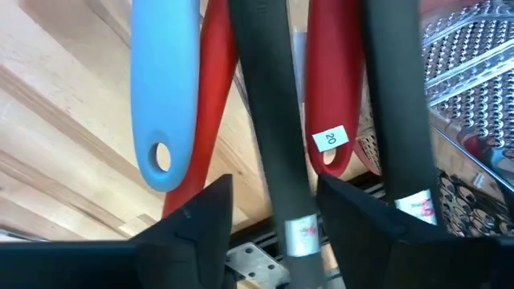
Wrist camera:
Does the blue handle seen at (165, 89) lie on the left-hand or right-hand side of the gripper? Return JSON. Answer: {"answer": "left"}
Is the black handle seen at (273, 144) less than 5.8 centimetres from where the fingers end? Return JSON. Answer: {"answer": true}
